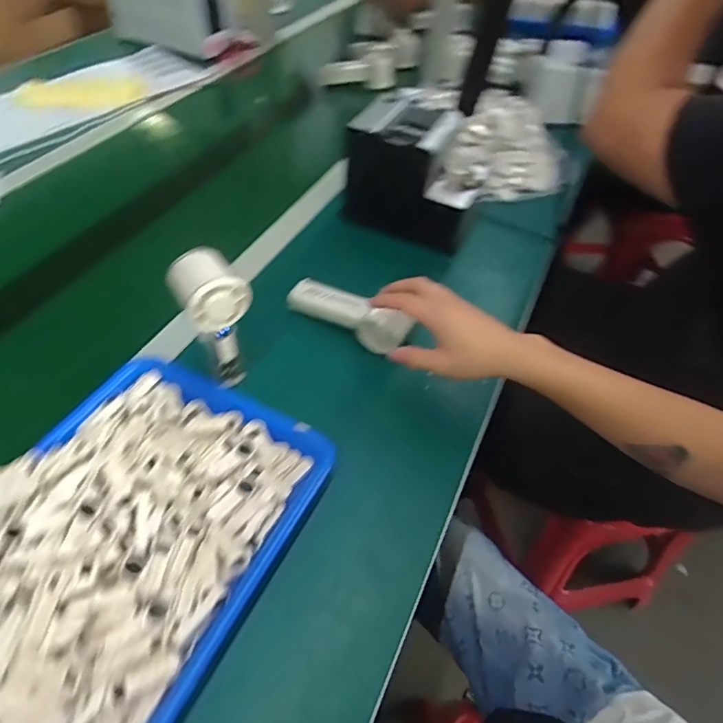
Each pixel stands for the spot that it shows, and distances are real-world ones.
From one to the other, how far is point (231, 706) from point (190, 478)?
0.595 feet

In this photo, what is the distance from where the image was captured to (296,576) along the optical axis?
0.460 metres

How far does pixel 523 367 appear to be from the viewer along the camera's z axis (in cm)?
45.9

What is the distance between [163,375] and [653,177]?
54.6 cm

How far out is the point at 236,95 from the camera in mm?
1317

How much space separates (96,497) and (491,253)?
61.3 centimetres

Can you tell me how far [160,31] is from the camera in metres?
1.076

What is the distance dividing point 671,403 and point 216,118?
1.283 meters

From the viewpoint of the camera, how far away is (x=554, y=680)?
53.9 cm

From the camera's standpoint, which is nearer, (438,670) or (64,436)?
(64,436)

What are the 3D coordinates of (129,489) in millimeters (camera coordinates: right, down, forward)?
(-201, 111, 438)

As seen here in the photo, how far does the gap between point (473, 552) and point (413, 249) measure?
1.398 feet

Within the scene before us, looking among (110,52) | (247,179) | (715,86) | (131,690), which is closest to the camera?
(131,690)

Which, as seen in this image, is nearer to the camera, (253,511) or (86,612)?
(86,612)

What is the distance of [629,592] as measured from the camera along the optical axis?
108.7 centimetres

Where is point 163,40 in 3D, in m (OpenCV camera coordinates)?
(-0.429, -0.694, 1.093)

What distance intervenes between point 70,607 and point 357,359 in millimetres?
353

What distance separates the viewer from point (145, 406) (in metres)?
0.512

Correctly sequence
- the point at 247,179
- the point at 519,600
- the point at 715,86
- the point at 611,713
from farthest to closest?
the point at 247,179
the point at 715,86
the point at 519,600
the point at 611,713

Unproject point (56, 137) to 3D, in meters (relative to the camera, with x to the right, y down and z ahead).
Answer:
(-0.517, -0.380, 0.856)

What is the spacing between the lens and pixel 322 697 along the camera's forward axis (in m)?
0.385

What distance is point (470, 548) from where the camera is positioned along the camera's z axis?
26.45 inches

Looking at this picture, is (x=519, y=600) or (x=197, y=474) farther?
(x=519, y=600)
